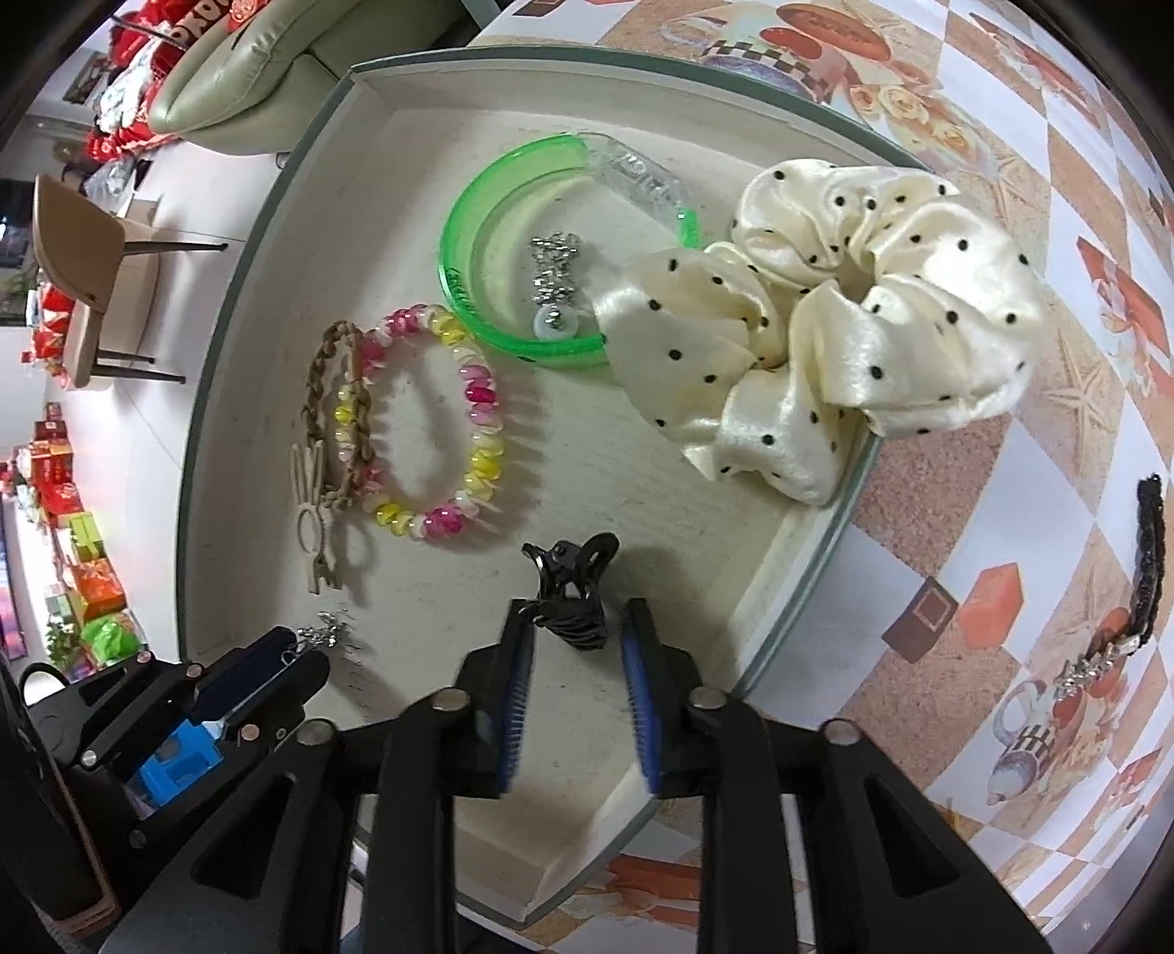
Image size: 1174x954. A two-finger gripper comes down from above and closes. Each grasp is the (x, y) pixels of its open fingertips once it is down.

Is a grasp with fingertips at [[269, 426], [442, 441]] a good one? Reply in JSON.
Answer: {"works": true}

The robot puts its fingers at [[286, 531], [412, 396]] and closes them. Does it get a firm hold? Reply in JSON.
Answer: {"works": true}

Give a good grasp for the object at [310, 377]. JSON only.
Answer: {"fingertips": [[344, 313], [396, 557]]}

